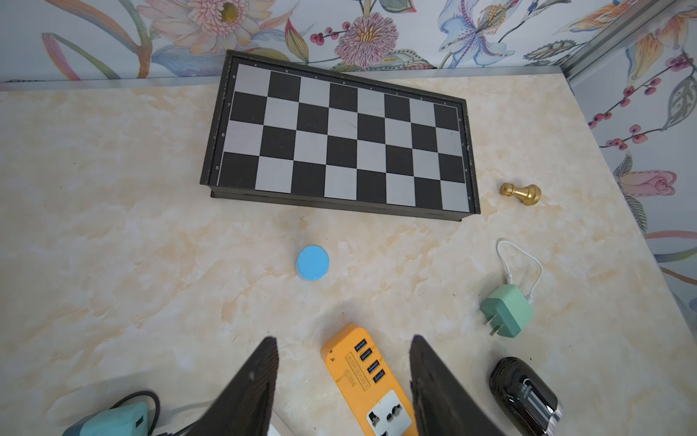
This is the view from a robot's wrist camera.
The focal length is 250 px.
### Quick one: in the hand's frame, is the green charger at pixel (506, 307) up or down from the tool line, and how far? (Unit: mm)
136 millimetres down

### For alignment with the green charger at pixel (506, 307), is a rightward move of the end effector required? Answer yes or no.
Yes

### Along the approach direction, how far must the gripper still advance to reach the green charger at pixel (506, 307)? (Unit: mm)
147 millimetres

